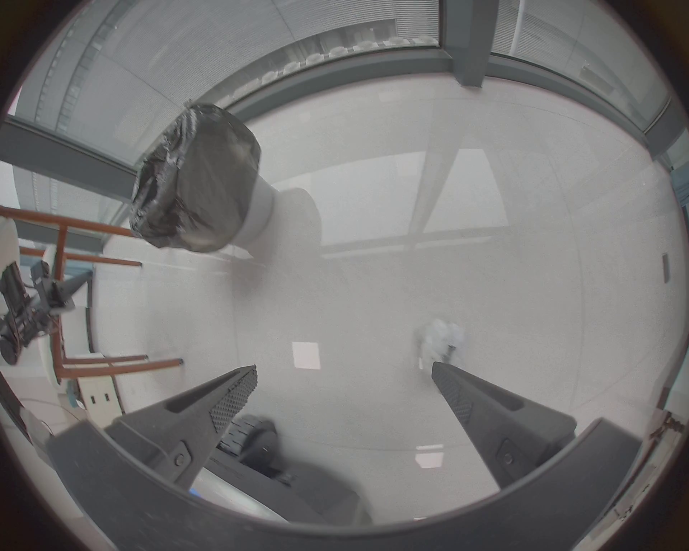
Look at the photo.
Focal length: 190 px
Measured from the camera, the farther of pixel (456,225) and pixel (305,158) is pixel (305,158).
Comparing pixel (188,347) with pixel (258,417), the object at greater depth is pixel (188,347).
In camera coordinates, pixel (216,338) has a depth of 417 mm.
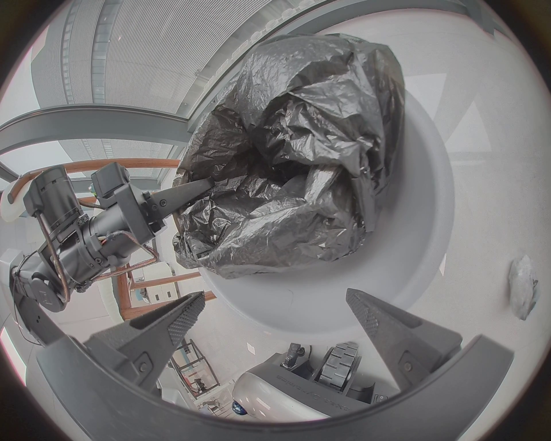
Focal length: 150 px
Measured from the camera, the farther of pixel (184,104) and pixel (144,164) is pixel (184,104).
Comparing pixel (160,120) with pixel (345,352), the object at greater depth is pixel (160,120).
In camera coordinates, pixel (183,133) has a depth of 724 mm.
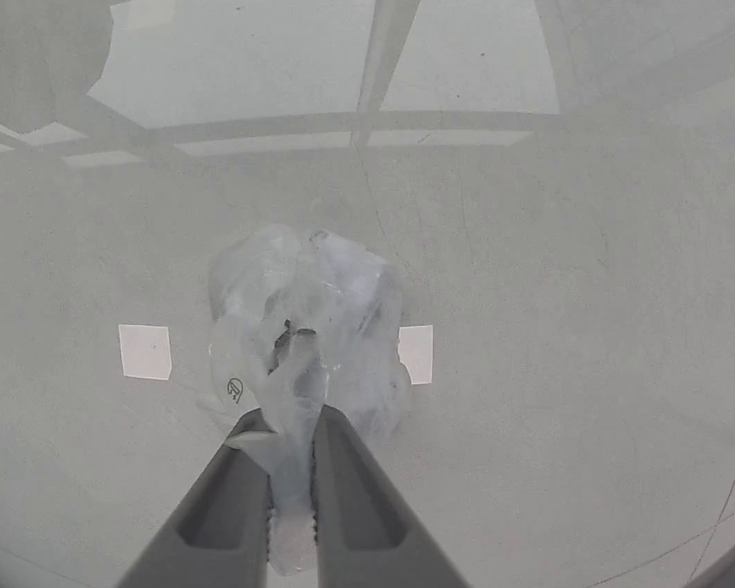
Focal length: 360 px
In camera coordinates, pixel (524,484) has a depth of 194 mm.
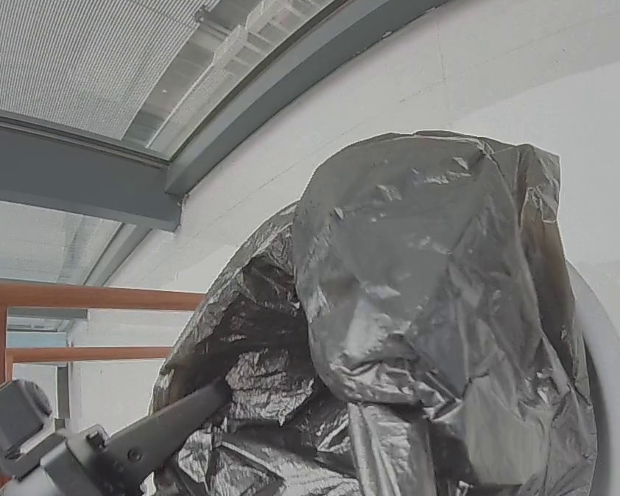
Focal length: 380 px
In camera coordinates, pixel (439,120) has a depth of 449 mm.
